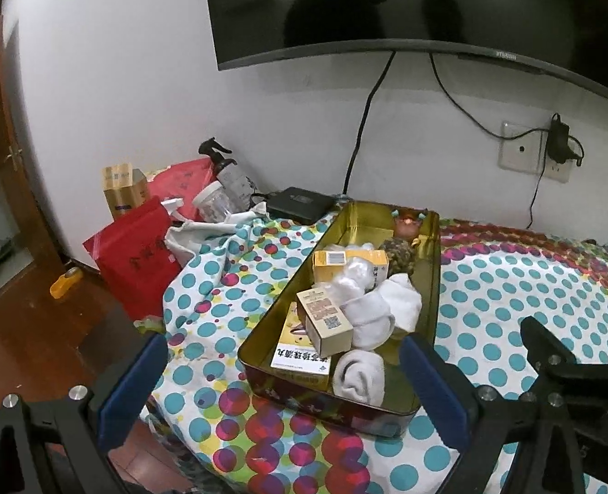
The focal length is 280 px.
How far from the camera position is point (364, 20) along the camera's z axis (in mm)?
301

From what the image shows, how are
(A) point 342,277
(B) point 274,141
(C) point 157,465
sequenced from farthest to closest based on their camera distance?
1. (C) point 157,465
2. (B) point 274,141
3. (A) point 342,277

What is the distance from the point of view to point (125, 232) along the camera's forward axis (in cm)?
37.6

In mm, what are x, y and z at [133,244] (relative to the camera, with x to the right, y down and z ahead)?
(-268, -4, 386)

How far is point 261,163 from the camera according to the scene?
60.7 cm

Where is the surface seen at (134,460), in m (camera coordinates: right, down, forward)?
(-0.582, 0.766, 0.645)

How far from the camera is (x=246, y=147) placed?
59.8 centimetres

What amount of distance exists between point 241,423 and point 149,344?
6.99 inches

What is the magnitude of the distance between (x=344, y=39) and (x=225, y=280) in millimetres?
397

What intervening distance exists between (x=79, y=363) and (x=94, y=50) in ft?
4.33

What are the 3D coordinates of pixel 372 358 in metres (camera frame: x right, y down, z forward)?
(0.057, 0.091, 0.214)

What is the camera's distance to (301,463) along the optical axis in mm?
178

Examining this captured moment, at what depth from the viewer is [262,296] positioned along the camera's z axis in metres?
0.36

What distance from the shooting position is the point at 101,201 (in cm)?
96.7

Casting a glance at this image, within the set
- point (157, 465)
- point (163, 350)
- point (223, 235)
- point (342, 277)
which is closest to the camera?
point (163, 350)

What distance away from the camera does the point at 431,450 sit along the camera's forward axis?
0.17 m

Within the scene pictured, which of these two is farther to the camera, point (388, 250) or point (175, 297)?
point (175, 297)

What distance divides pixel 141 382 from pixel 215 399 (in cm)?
19.1

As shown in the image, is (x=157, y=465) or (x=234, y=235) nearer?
(x=234, y=235)

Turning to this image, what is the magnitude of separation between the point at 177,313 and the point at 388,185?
0.44m

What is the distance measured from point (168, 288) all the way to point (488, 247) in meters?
0.53

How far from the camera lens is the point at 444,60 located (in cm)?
36.1

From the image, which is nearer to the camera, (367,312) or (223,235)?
(367,312)
